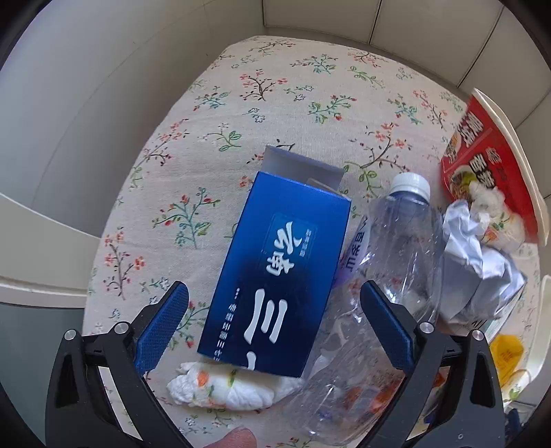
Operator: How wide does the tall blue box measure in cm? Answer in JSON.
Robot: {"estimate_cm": 5.5}
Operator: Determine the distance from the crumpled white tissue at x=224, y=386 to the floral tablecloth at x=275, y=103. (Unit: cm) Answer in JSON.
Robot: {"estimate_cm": 22.4}
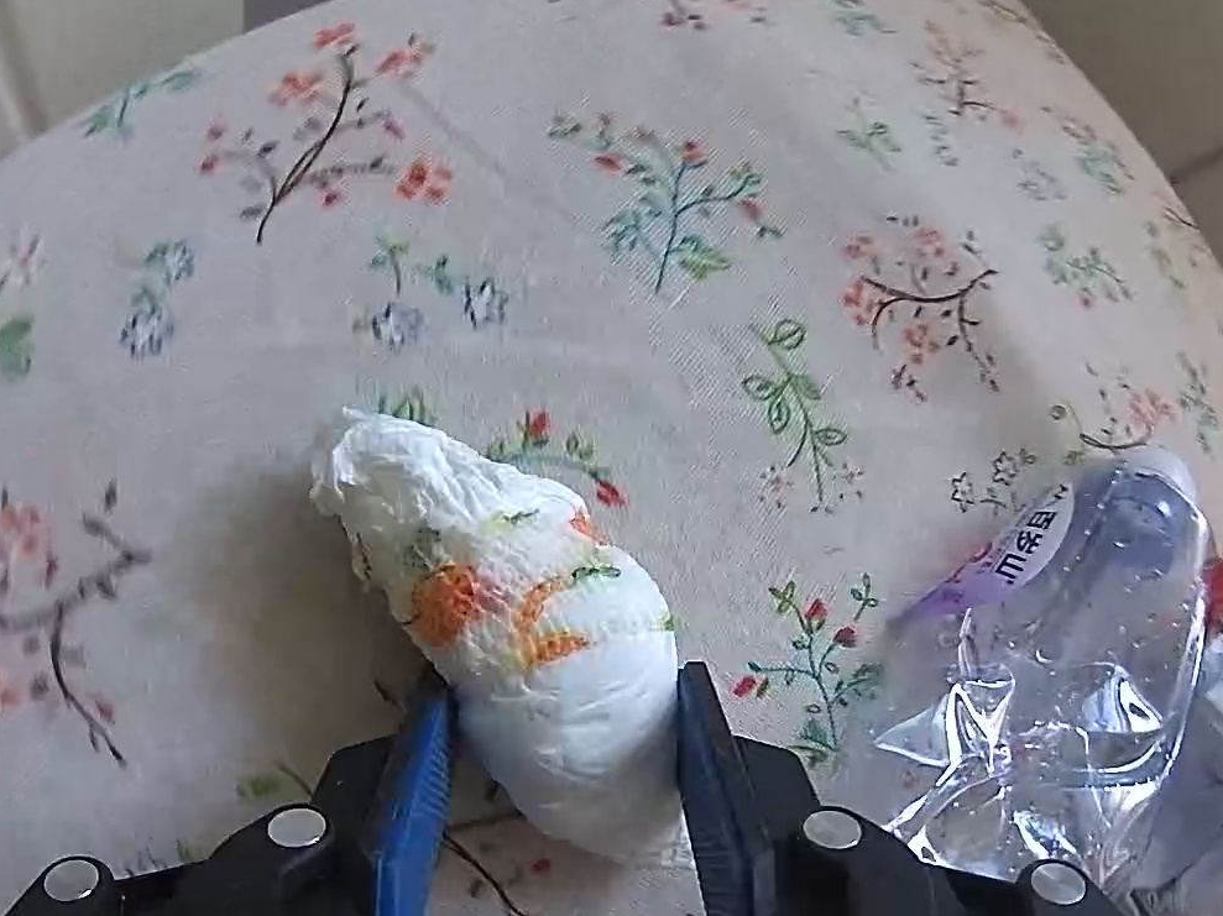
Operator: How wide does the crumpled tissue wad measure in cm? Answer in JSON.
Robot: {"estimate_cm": 3.3}
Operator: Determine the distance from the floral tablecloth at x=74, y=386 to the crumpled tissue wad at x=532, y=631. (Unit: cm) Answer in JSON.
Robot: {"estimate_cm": 9.4}
